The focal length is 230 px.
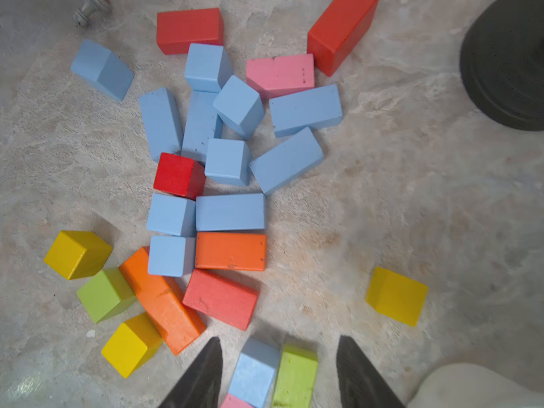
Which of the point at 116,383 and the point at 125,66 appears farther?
the point at 125,66

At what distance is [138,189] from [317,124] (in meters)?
0.184

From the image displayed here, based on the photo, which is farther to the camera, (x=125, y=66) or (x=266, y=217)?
(x=125, y=66)

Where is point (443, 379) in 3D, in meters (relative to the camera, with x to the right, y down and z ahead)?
(0.129, 0.123, 0.160)

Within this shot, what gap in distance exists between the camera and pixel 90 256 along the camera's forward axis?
0.207 m

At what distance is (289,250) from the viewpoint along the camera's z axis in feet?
0.679

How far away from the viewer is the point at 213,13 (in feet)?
0.758

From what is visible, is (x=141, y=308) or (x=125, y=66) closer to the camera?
(x=141, y=308)

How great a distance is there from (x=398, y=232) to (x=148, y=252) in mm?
226

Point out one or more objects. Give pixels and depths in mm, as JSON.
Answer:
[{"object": "blue block", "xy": [256, 371], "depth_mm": 170}, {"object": "green brick", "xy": [295, 375], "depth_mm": 179}, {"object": "yellow cube", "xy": [397, 296], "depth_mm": 162}]

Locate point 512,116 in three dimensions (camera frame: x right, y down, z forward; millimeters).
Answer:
(202, -68, 188)

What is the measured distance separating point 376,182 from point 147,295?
0.225 meters

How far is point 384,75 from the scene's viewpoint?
0.716ft

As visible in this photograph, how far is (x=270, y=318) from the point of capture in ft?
0.660

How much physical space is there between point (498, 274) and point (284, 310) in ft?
0.598

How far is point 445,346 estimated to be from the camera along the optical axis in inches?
7.03

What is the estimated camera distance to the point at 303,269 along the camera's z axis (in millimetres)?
203

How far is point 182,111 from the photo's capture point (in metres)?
0.241
